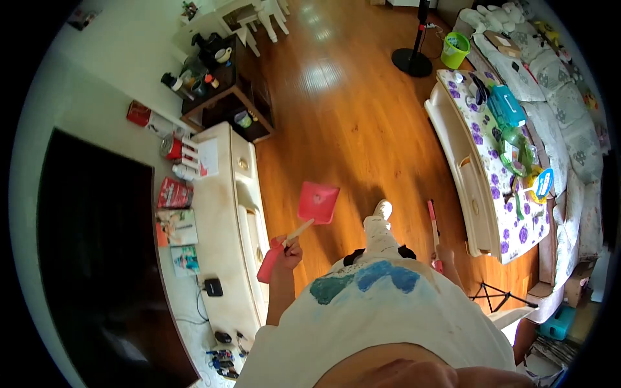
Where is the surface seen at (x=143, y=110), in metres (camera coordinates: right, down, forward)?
(-0.940, -0.498, 0.711)

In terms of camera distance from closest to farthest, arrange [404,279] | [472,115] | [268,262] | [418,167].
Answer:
[404,279]
[268,262]
[472,115]
[418,167]

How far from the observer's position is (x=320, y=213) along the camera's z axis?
116.6 cm

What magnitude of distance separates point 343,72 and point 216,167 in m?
1.286

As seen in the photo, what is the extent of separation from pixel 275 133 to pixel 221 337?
4.898ft

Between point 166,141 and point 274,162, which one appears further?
point 274,162

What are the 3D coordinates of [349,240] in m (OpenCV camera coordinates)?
(0.236, 0.257, 1.253)

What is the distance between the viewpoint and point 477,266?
3.501 feet

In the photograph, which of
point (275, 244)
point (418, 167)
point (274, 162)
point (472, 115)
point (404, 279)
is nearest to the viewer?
point (404, 279)

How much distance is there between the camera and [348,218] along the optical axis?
1.278m

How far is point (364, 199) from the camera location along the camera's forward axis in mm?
1302

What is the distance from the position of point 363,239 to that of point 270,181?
2.552 ft

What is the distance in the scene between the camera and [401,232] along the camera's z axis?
1.235 metres

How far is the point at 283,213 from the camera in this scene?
138.7 centimetres

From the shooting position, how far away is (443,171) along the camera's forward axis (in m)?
1.219

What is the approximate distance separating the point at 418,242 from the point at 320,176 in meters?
0.816

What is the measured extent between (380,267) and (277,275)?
0.256 metres

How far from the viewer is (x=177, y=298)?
760 mm

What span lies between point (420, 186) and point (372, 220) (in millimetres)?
487

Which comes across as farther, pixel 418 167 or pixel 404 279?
pixel 418 167

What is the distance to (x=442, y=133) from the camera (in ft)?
3.731

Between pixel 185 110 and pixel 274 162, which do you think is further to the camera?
pixel 274 162

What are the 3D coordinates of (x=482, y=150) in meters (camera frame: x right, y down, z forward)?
(0.901, -0.264, 0.745)
